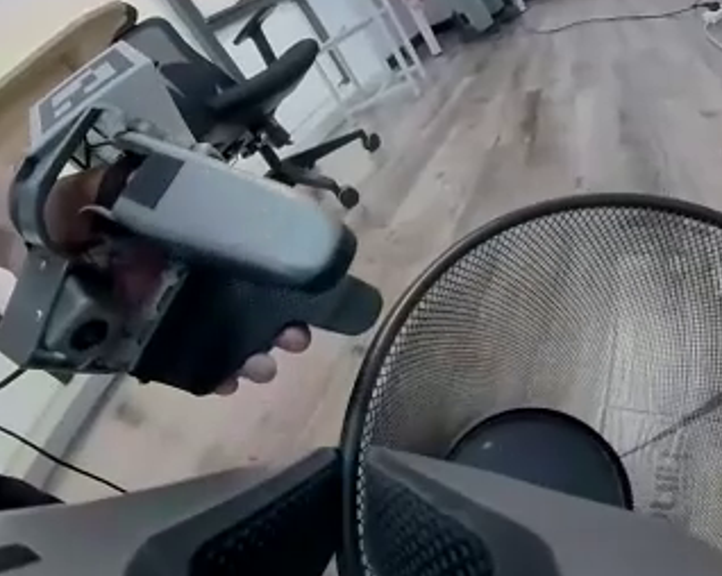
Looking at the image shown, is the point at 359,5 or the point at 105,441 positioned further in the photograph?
the point at 359,5

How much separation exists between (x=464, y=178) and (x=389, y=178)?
283mm

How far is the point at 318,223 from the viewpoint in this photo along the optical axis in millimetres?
90

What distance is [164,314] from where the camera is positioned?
13.5cm

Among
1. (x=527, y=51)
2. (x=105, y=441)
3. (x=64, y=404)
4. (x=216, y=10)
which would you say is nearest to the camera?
(x=105, y=441)

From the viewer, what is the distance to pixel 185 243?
90 mm

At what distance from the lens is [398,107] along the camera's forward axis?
5.027ft

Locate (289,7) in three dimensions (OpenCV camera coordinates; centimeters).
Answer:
(-50.3, -199.7, 200.8)

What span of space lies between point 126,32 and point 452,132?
1.362 m

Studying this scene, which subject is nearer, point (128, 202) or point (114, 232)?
point (128, 202)

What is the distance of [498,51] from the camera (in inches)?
58.01

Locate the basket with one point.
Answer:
(648, 375)

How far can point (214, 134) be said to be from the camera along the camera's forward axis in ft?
2.771

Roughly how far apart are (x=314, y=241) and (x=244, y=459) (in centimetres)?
58.1

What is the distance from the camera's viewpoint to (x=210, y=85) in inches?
45.61

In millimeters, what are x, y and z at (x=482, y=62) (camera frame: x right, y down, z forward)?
(592, -1095, 1438)

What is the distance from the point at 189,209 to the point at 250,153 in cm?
116.1

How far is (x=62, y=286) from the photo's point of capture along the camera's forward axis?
10.8cm
